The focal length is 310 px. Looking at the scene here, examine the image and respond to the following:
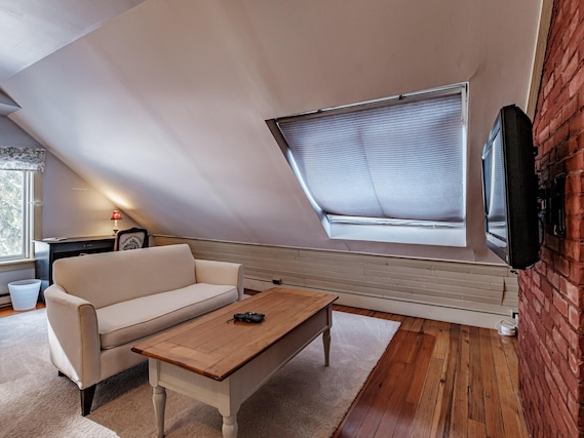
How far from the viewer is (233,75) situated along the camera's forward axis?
2136 millimetres

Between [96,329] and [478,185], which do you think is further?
[478,185]

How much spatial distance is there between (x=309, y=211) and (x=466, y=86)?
1.78m

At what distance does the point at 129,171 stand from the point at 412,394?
385 cm

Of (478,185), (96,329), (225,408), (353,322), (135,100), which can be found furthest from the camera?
(353,322)

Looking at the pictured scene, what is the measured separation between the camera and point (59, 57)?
2607mm

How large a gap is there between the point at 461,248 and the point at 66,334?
3117mm

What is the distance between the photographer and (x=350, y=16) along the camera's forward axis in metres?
1.57

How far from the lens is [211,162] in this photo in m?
3.10

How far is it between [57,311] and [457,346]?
3007 mm

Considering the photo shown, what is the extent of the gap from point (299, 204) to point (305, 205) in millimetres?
65

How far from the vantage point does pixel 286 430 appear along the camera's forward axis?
1.66m

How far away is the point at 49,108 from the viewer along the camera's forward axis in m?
3.40

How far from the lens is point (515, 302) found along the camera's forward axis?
2.82 m

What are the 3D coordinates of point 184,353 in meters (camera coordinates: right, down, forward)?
(-0.52, 0.65, 1.51)

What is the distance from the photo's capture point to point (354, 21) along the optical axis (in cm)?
158

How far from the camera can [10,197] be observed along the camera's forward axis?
4091 mm

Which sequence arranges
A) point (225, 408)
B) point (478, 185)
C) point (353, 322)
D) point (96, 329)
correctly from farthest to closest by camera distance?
1. point (353, 322)
2. point (478, 185)
3. point (96, 329)
4. point (225, 408)

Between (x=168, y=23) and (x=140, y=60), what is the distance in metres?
0.49

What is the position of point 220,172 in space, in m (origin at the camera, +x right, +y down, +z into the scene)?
(-0.73, -0.47, 3.20)

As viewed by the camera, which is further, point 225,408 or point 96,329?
point 96,329

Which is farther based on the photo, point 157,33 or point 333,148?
point 333,148

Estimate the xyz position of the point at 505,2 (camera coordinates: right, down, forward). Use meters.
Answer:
(0.93, -0.95, 1.32)
